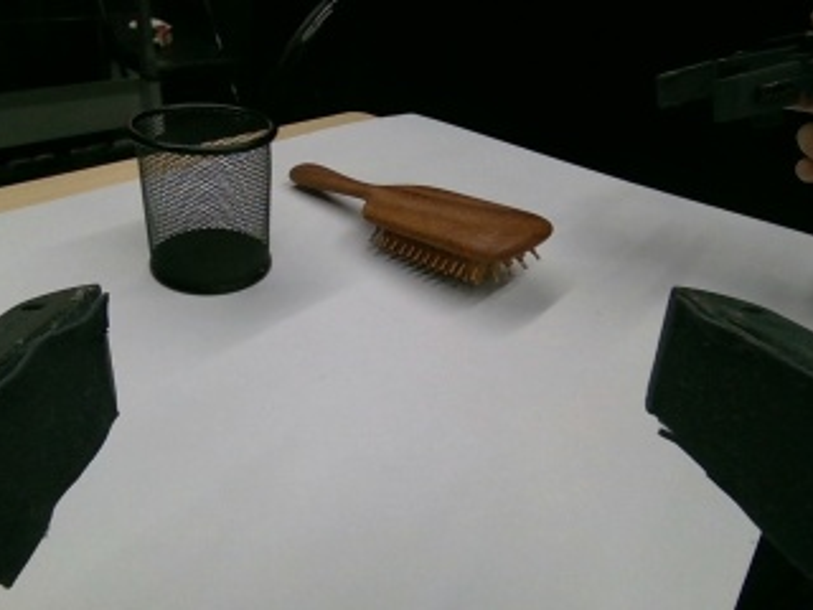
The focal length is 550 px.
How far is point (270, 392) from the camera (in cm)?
28.9
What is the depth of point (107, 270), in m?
0.37
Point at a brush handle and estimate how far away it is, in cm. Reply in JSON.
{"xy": [313, 176], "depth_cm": 48.3}
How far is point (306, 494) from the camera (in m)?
0.24
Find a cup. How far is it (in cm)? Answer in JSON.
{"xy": [224, 227], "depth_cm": 33.6}
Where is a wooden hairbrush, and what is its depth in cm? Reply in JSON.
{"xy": [456, 235], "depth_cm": 37.0}
